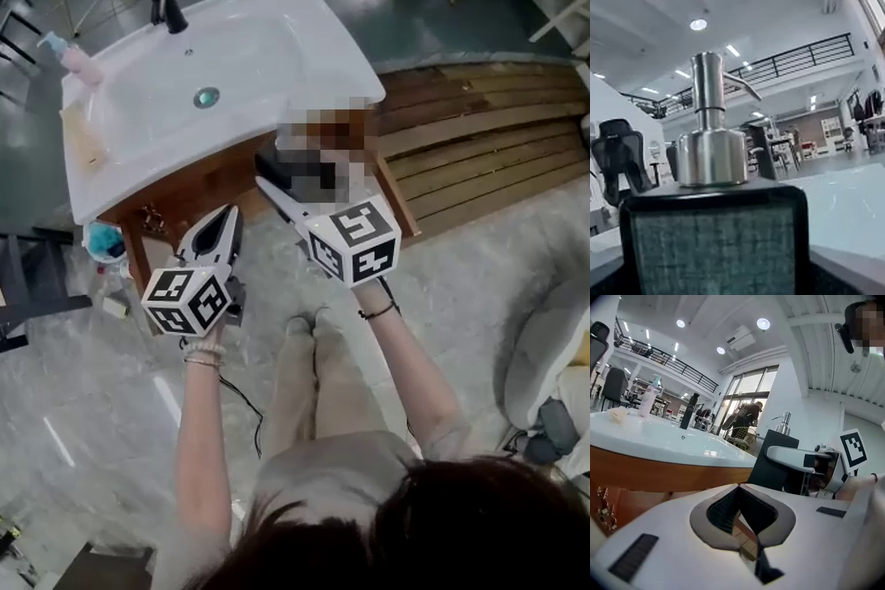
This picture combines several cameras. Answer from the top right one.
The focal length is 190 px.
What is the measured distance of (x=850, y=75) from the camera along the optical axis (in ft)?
17.763

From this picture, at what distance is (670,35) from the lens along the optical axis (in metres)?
6.410

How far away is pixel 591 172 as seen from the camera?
2.261m

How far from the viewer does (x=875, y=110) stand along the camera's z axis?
4.056m

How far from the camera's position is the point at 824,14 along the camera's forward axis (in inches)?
212.97

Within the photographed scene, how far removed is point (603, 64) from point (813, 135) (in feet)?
29.007

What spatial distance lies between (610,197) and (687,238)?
1.904 m

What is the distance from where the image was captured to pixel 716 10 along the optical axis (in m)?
5.721

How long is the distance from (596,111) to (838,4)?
23.660 feet

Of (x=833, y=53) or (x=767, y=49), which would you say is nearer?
(x=833, y=53)

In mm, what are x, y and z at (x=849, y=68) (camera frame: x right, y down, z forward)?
(3261, -2296, 5049)

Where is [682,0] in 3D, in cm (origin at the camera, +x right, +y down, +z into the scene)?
(-167.1, -461.6, 512.5)

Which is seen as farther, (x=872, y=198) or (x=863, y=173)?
(x=863, y=173)

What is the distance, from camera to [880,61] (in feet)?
12.978

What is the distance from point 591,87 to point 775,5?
19.197ft

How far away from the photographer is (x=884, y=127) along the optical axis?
366.4 centimetres

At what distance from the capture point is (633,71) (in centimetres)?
738.5

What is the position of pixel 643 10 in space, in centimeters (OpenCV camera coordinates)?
(-293.7, -437.2, 507.2)

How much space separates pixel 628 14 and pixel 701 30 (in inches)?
100.81

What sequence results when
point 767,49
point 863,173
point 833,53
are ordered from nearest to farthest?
point 863,173 → point 833,53 → point 767,49

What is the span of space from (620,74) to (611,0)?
138.05 inches

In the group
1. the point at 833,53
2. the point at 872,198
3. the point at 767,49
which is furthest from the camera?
the point at 767,49
